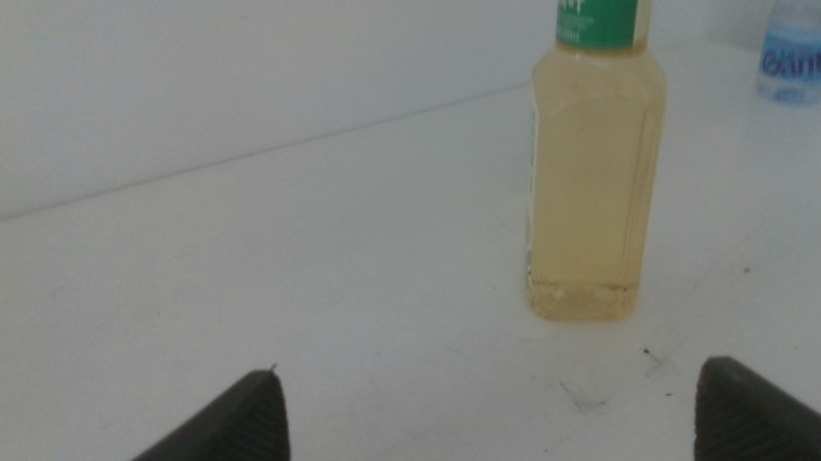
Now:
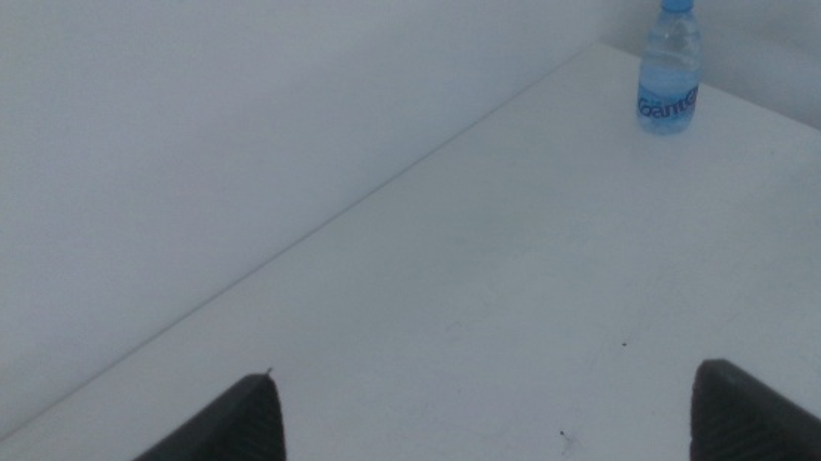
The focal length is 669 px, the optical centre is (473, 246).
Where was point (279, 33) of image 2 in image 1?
out of view
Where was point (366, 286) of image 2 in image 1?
[390, 179]
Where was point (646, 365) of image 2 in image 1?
[782, 295]
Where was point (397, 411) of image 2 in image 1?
[398, 295]
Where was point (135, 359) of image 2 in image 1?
[68, 206]
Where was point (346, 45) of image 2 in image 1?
out of view
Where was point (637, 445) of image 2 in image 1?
hidden
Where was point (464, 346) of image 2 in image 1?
[509, 244]
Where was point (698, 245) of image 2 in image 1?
out of view
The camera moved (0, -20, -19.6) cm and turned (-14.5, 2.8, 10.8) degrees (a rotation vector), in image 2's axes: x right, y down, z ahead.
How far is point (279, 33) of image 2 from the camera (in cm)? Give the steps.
Same point in image 1: out of view, so can't triangulate
Depth by eye ~ 58.4 cm
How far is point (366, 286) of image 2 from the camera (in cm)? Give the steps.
Same point in image 1: (390, 179)
Lens distortion: small
Without the rotation = (390, 179) rotated by (14.5, -2.8, -10.8) degrees = (322, 21)
Disparity in y = 21 - 286 = -265 px
Pixels from centre = 21 - 246 = -225 px
Depth = (focal length * move down - pixels from centre * move ahead) / disparity = (669 * (-20) - (-225) * (-19.6)) / (-265) = (-13380 - 4410) / (-265) = -17790 / (-265) = 67.1 cm
